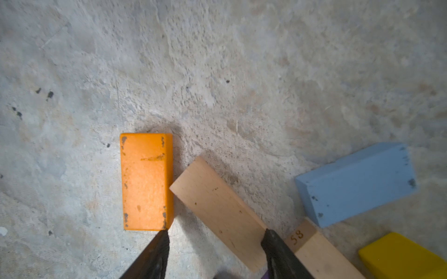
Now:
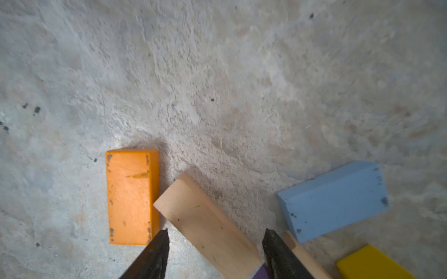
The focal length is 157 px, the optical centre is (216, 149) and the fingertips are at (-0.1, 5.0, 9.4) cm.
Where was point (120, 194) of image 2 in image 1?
[135, 178]
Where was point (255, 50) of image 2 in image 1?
[272, 29]
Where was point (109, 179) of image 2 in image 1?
[124, 162]
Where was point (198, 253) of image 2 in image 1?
[213, 241]
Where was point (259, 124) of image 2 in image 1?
[276, 106]
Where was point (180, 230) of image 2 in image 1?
[197, 215]
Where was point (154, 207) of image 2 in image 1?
[170, 190]
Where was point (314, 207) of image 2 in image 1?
[337, 190]
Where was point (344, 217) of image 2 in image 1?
[369, 201]
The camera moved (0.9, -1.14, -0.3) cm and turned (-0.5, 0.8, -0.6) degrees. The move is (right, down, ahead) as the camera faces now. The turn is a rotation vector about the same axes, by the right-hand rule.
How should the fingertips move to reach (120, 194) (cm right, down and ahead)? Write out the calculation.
Same point in image 1: (135, 178)
Lens distortion: small
Corrected for the turn = (135, 178) rotated by (0.5, -0.8, 0.6) degrees = (132, 176)
Shift in y = 176 - 194 = -18 px
Pixels from centre = 176 - 149 = 27 px
Depth = (focal length · move down - pixels from centre · move ahead) / shift = (157 · (-1.14) - 27 · (-0.3)) / (-18) = (-178.98 - (-8.1)) / (-18) = -170.88 / (-18) = 9.5 cm
Right of the camera ≈ -5.8 cm
Down from the camera ≈ 2.5 cm
From the fingertips = (right, down, depth) - fingertips = (-5.8, 2.5, 9.5) - (-0.1, 5.0, 9.4) = (-5.7, -2.5, 0.1) cm
Between the fingers? no
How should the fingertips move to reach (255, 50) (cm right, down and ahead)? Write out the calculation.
Same point in image 1: (272, 29)
Lens distortion: small
Corrected for the turn = (272, 29) rotated by (0.5, -0.8, 0.6) degrees = (271, 28)
Shift in y = 28 - 50 = -22 px
Pixels from centre = 28 - 149 = -121 px
Depth = (focal length · move down - pixels from centre · move ahead) / shift = (157 · (-1.14) - (-121) · (-0.3)) / (-22) = (-178.98 - 36.3) / (-22) = -215.28 / (-22) = 9.8 cm
Right of the camera ≈ 2.5 cm
Down from the camera ≈ -5.8 cm
From the fingertips = (right, down, depth) - fingertips = (2.5, -5.8, 9.8) - (-0.1, 5.0, 9.4) = (2.6, -10.8, 0.4) cm
Between the fingers? no
